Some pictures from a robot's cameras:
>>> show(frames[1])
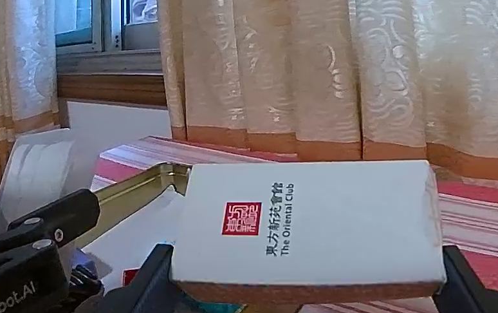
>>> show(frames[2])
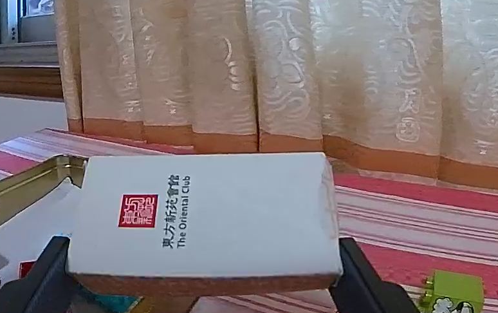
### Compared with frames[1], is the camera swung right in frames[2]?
Yes.

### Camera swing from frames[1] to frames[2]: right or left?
Right.

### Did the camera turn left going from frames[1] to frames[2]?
No.

